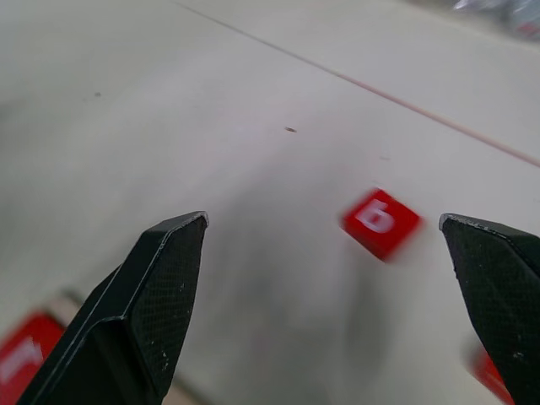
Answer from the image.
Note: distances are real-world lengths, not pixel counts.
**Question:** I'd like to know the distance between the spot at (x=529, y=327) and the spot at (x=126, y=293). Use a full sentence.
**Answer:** The distance separating the spot at (x=529, y=327) and the spot at (x=126, y=293) is roughly 3.1 inches.

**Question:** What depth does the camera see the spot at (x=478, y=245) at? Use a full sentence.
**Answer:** The distance from the camera to the spot at (x=478, y=245) is 3.3 inches.

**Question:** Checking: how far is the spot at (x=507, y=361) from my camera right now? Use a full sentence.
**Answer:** Looking through the camera, the spot at (x=507, y=361) is about 2.9 inches away.

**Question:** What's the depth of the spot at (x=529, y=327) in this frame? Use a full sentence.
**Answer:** From where the picture was taken, the spot at (x=529, y=327) is about 2.6 inches away.

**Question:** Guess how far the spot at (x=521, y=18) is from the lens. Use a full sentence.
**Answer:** Looking through the camera, the spot at (x=521, y=18) is about 11.5 inches away.

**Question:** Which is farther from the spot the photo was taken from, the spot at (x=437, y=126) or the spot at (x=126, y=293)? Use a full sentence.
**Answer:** Checking the spot at (x=437, y=126) against the spot at (x=126, y=293), the farther from the camera turns out to be the spot at (x=437, y=126).

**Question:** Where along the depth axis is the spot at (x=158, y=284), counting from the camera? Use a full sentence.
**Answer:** The camera is separated from the spot at (x=158, y=284) by 2.7 inches.

